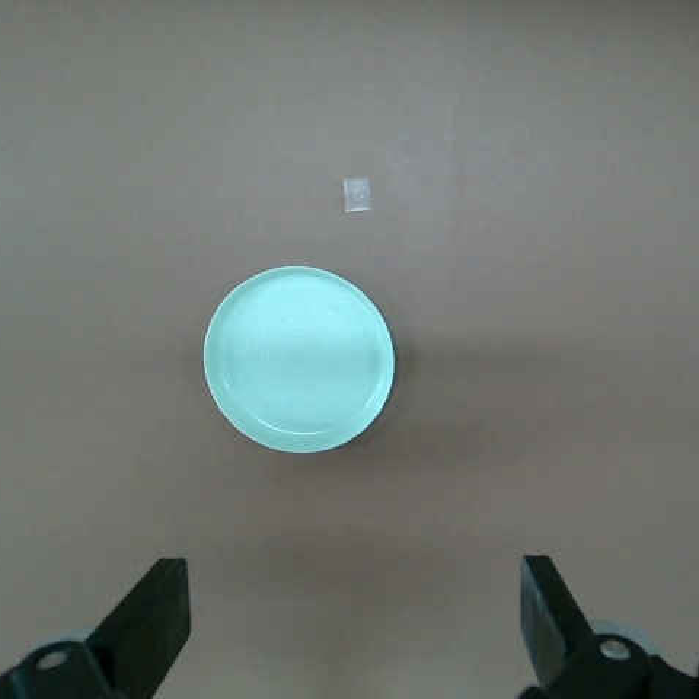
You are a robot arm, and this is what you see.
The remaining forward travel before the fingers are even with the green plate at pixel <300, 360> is 40.2 cm.
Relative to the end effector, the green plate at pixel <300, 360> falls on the left.
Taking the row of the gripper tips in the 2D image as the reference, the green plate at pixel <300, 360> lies above it.
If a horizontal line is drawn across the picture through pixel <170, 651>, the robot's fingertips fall above it.
